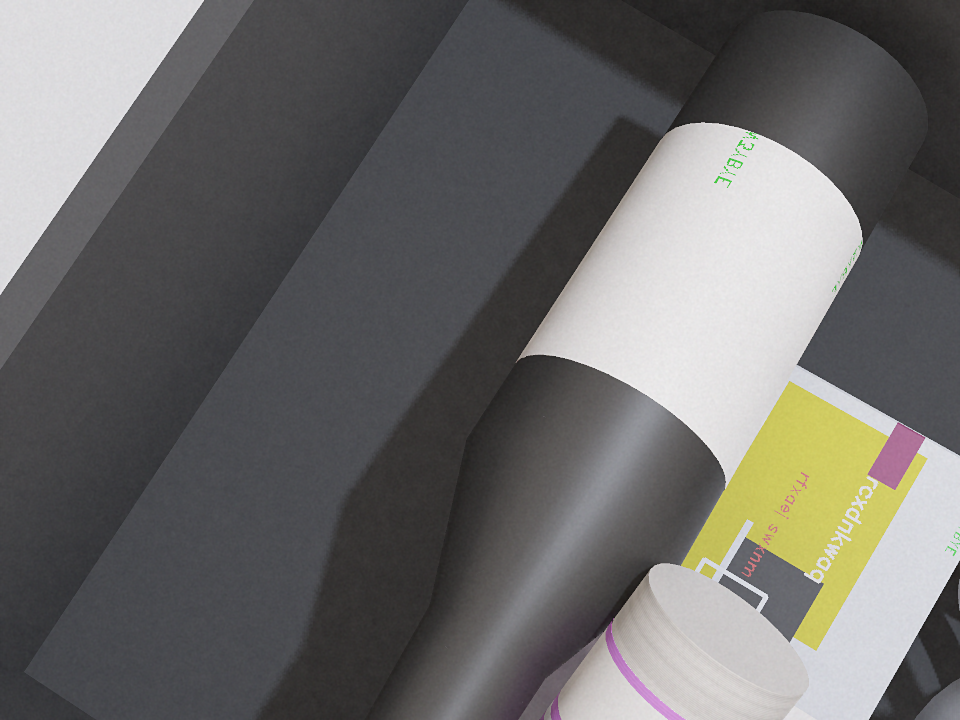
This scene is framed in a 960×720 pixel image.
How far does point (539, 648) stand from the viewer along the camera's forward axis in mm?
343

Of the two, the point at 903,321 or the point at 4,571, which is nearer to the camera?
the point at 4,571

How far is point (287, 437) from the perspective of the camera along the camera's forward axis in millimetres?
475

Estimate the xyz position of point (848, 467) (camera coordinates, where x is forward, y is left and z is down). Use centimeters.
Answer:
(40.5, -9.8, 2.9)

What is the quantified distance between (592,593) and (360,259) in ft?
0.58

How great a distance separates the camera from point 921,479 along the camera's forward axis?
0.40 metres

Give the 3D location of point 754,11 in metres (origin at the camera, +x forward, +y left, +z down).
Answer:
(0.451, -0.082, -0.104)

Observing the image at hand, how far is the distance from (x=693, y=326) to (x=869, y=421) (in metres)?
0.08

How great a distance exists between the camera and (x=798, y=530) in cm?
40.3

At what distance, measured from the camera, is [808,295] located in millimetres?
371

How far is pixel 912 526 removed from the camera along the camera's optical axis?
40.0cm

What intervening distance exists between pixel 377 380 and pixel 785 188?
0.16 meters

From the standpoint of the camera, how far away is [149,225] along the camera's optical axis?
0.34 metres

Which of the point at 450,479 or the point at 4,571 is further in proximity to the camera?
the point at 450,479

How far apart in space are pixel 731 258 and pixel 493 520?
3.33 inches

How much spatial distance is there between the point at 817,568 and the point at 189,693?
0.636 ft

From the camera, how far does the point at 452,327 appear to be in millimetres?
481

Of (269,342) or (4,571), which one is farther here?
(269,342)

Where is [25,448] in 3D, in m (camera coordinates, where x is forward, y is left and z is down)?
(0.350, 0.105, 0.020)

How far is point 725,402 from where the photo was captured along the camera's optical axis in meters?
0.35

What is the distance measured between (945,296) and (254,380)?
0.724 ft
